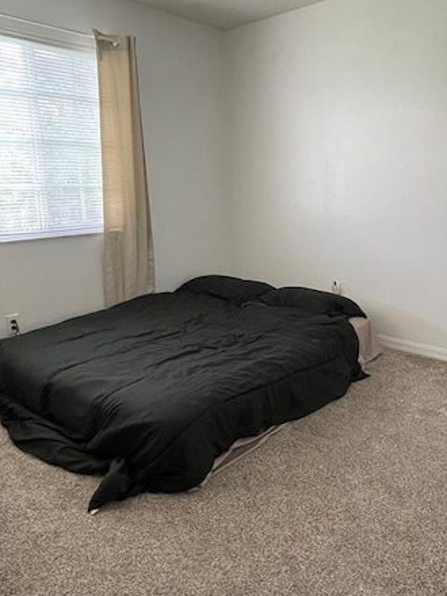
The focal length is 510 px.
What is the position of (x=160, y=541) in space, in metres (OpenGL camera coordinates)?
(-0.22, -0.87, -1.86)

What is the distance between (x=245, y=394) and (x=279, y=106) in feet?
8.90

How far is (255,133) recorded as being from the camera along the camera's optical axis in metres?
4.37

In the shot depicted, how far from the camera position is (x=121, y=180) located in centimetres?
377

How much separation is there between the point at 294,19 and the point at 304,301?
225 centimetres

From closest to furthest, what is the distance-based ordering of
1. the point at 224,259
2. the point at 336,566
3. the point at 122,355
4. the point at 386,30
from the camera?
1. the point at 336,566
2. the point at 122,355
3. the point at 386,30
4. the point at 224,259

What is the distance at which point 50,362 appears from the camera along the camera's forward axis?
107 inches

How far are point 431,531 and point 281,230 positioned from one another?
288cm

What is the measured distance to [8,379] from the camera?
2.79 metres

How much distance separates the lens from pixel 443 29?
3.19 m

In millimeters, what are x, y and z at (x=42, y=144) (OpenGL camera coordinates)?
(-1203, 1034, -3374)

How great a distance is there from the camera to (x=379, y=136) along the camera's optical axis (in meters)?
3.60

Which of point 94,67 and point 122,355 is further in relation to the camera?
point 94,67

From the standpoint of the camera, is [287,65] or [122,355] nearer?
[122,355]

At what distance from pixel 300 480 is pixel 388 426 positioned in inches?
27.3

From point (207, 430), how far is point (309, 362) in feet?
2.72

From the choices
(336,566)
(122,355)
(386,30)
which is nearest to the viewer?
(336,566)

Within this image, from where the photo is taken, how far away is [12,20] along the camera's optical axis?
3.12m

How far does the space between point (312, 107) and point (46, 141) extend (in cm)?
202

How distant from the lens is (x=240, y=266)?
472 centimetres

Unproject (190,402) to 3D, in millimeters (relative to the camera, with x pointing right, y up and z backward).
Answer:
(-142, -454, -2245)

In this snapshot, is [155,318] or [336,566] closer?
[336,566]

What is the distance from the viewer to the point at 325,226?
159 inches
